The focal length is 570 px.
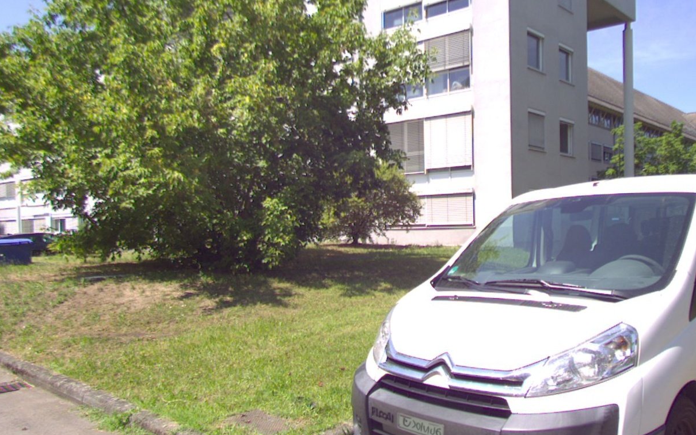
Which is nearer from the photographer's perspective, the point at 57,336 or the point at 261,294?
the point at 57,336

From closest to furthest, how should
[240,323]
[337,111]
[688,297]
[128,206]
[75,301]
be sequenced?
1. [688,297]
2. [240,323]
3. [75,301]
4. [128,206]
5. [337,111]

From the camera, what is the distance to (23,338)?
8.21 m

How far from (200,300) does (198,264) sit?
2.75 meters

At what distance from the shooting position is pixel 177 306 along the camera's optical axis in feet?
28.8

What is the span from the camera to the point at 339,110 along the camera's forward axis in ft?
36.2

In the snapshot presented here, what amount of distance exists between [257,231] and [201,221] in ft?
3.20

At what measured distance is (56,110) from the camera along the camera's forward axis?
11.5 metres

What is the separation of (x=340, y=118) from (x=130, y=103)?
3719 mm

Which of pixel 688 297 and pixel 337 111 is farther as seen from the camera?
pixel 337 111

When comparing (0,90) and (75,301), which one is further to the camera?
(0,90)

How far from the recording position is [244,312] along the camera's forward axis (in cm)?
850

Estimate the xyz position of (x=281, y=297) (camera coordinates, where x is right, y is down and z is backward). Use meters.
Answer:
(-1.01, 1.22, -9.13)

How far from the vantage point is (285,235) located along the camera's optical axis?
10.1 m

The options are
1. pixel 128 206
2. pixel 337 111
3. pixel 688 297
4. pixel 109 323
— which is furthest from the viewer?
pixel 337 111

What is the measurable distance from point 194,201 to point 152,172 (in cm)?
116

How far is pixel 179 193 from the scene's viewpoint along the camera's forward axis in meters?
10.5

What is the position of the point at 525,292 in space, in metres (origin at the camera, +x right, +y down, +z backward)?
(1.00, 0.41, -3.14)

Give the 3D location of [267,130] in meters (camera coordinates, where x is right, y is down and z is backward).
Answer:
(-1.33, -1.43, -9.90)

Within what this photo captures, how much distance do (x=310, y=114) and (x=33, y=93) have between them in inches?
215

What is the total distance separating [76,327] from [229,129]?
4.66 m

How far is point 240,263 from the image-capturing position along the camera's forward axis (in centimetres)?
1221

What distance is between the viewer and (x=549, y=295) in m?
2.98
